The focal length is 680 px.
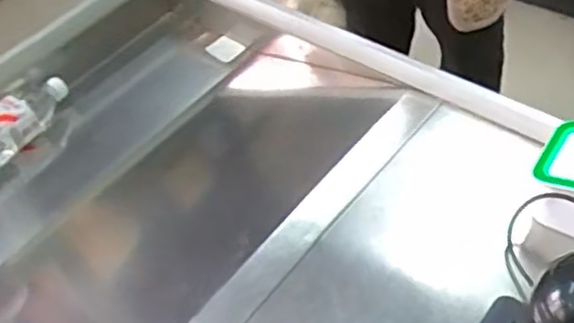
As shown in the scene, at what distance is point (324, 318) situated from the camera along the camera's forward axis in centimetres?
70.8

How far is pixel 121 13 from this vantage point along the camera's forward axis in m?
1.20

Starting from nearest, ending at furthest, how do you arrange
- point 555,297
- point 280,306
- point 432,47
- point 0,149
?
point 555,297 → point 280,306 → point 0,149 → point 432,47

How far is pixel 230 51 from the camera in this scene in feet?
3.80

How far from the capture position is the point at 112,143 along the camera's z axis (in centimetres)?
112.0

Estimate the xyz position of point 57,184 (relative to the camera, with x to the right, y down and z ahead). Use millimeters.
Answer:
(-354, 36, 1072)

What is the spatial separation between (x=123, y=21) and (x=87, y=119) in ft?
0.68

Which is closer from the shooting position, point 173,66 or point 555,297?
point 555,297

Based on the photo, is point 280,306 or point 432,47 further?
point 432,47

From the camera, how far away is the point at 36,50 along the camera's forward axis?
1051mm

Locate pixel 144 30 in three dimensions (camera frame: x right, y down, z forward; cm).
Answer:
(-24.7, -22.8, 121.0)

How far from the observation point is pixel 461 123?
0.89 meters

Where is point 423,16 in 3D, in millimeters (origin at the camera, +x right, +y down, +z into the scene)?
(287, -305, 1414)

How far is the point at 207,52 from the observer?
1182mm

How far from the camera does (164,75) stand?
1200mm

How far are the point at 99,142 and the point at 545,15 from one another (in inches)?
70.16

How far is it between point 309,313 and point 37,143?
54.4 centimetres

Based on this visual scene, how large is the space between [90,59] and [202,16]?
227 mm

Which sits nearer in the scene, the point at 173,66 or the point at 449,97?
the point at 449,97

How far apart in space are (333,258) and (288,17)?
44.2 centimetres

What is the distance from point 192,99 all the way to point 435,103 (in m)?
0.44

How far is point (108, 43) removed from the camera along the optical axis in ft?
4.03

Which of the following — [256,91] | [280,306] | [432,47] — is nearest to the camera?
[280,306]
